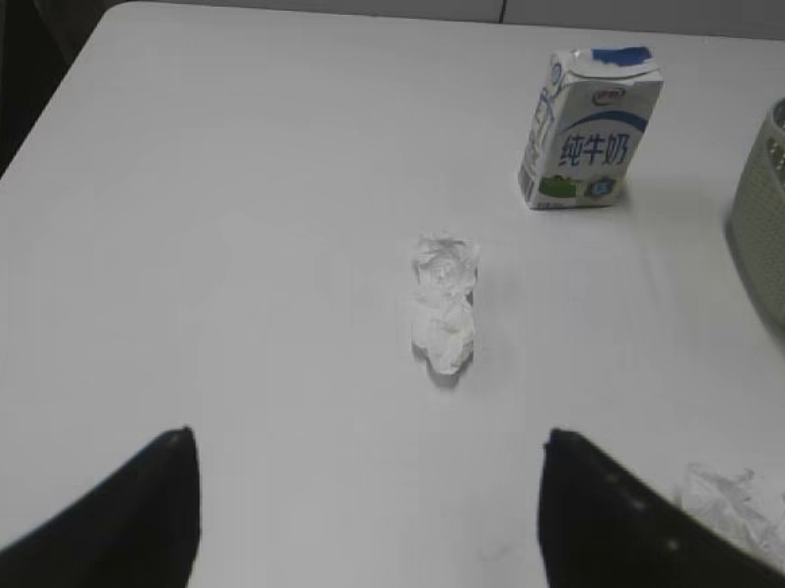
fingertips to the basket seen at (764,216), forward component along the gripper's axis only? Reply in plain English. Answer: Moving straight along its axis, the tool tip reaches the level of the basket seen at (764,216) after 30.6 cm.
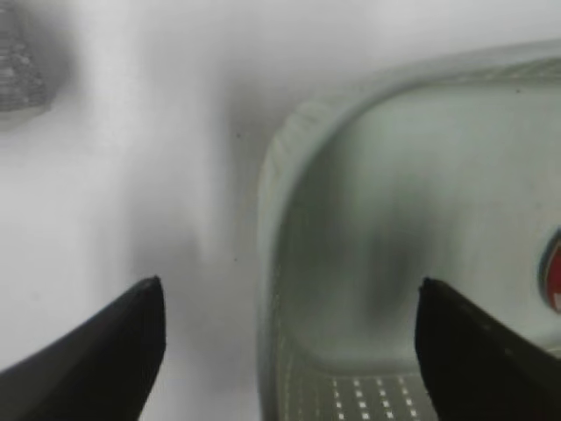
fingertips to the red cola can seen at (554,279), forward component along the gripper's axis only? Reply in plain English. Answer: Moving straight along its axis, the tool tip reaches the level of the red cola can seen at (554,279) after 6.6 cm.
